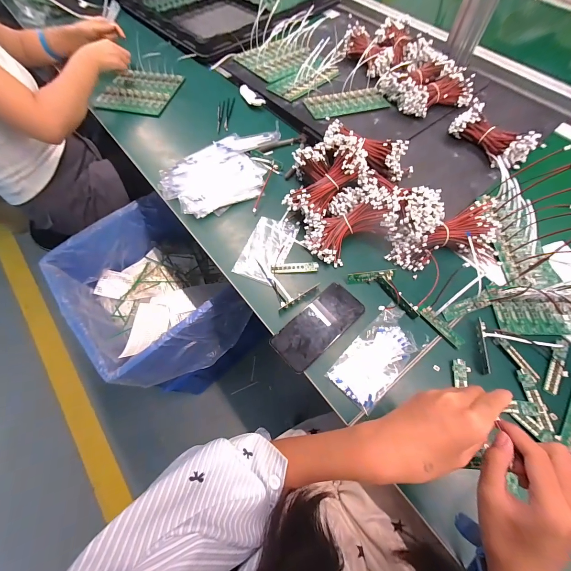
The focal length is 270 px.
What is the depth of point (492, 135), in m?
0.539
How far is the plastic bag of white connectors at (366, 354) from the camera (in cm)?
40.8
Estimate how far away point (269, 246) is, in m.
0.498
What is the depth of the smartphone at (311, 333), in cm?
43.4
